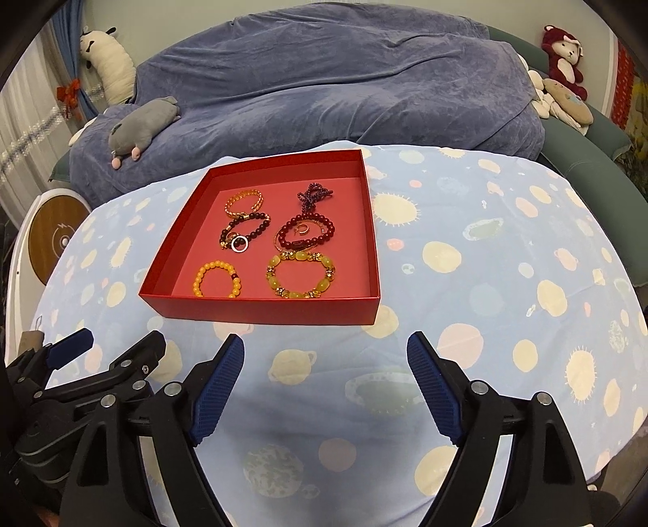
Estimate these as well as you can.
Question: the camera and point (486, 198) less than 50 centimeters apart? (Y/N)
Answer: Y

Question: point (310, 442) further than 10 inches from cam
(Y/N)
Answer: N

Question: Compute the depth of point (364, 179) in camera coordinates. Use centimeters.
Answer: 29.0 centimeters

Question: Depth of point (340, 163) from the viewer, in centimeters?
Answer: 34.2 centimeters

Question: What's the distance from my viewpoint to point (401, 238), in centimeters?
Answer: 28.2 centimeters

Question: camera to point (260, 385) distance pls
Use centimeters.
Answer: 20.1 centimeters

